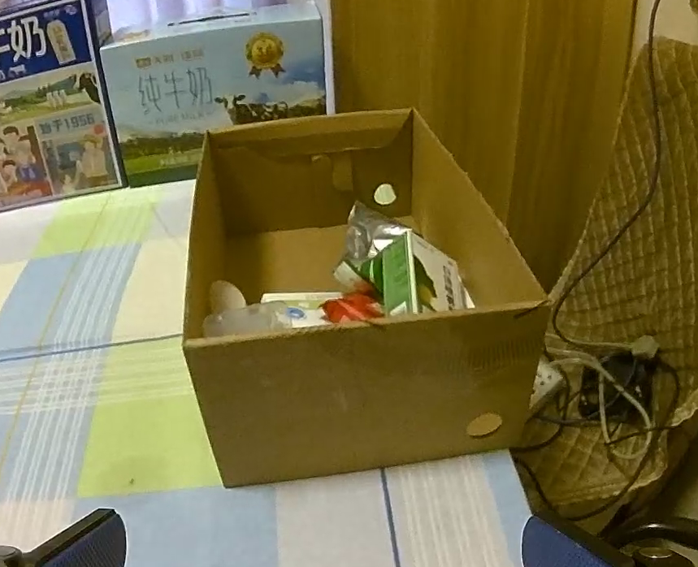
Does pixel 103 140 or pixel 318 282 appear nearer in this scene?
pixel 318 282

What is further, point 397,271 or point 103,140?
point 103,140

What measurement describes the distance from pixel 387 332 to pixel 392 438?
0.090 m

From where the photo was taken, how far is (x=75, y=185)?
30.13 inches

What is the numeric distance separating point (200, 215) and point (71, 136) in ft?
1.253

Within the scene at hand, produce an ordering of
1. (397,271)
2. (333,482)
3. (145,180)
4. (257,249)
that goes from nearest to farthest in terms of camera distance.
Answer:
(333,482), (397,271), (257,249), (145,180)

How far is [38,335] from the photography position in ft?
1.780

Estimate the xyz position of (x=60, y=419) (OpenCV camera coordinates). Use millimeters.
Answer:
(-238, 107, 453)

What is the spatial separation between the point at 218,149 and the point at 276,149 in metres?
0.058

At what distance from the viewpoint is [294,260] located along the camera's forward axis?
620mm

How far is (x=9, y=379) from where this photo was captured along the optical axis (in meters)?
0.492

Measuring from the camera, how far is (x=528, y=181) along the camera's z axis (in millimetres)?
1039

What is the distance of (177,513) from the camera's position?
378 millimetres

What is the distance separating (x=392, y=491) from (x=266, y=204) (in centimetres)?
35.5

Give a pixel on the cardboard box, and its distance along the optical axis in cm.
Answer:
(351, 377), 35.0 cm

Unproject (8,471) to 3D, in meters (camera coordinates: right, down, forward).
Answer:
(-0.267, 0.140, 0.407)

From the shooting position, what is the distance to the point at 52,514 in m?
0.374

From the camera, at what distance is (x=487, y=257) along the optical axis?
44.5 centimetres
